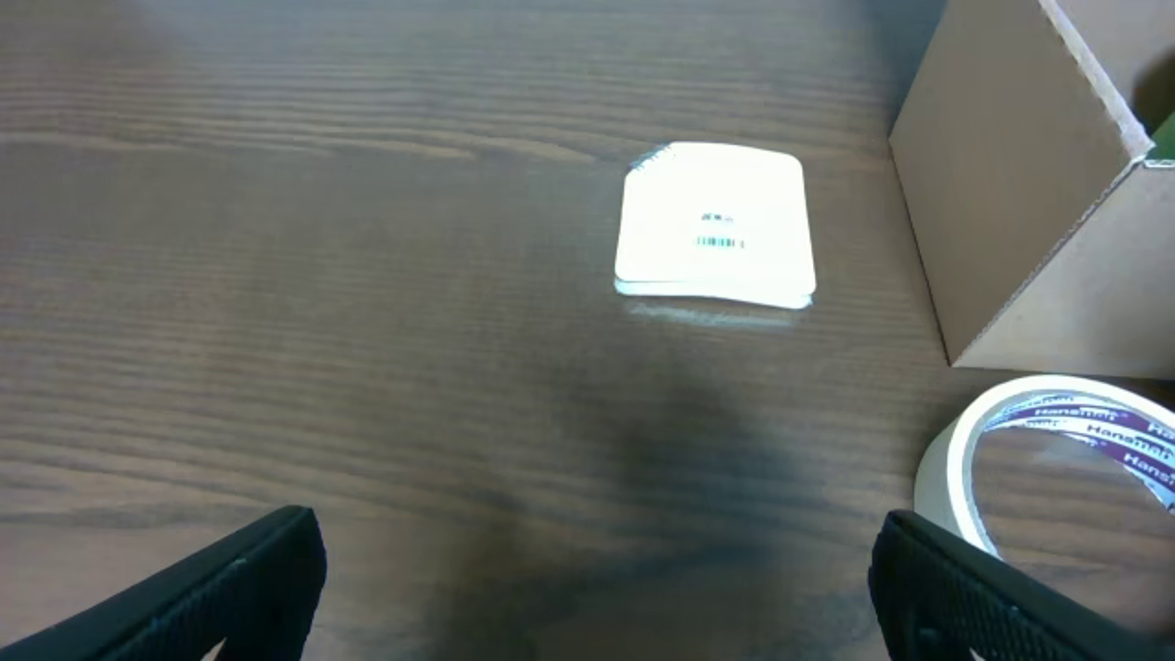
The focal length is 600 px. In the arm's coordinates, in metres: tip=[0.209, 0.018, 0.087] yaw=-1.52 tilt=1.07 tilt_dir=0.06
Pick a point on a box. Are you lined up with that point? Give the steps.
Box: at (1038, 191)
Going straight down, the gripper lands at: (596, 637)
Offset right in the picture ≈ 0.133 m
Offset up in the picture ≈ 0.108 m
Picture right, in the arm's axes = (cos(yaw), sin(yaw)) = (cos(-1.52), sin(-1.52)) = (0.051, -0.999)
Picture up, in the arm's axes = (-sin(yaw), cos(yaw)) = (0.999, 0.051)
Move = offset right · picture right + offset up · picture up = 0.133 · (0.051, -0.999) + 0.108 · (0.999, 0.051) = (0.115, -0.127) m
Goal = tip + move = (0.209, 0.018) + (0.115, -0.127) = (0.324, -0.109) m
Distance to move = √(0.115² + (-0.127)²) = 0.171 m
Lined up (within 0.02 m)? 0.171 ≥ 0.02, so no
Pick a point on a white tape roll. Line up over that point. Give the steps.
White tape roll: at (1074, 406)
Going straight down, the gripper lands at: (596, 637)
Offset right in the picture ≈ 0.156 m
Offset up in the picture ≈ 0.064 m
Picture right, in the arm's axes = (cos(yaw), sin(yaw)) = (cos(-1.52), sin(-1.52)) = (0.051, -0.999)
Picture up, in the arm's axes = (-sin(yaw), cos(yaw)) = (0.999, 0.051)
Move = offset right · picture right + offset up · picture up = 0.156 · (0.051, -0.999) + 0.064 · (0.999, 0.051) = (0.072, -0.153) m
Goal = tip + move = (0.209, 0.018) + (0.072, -0.153) = (0.281, -0.135) m
Distance to move = √(0.072² + (-0.153)²) = 0.169 m
Lined up already (within 0.02 m)? 0.169 ≥ 0.02, so no
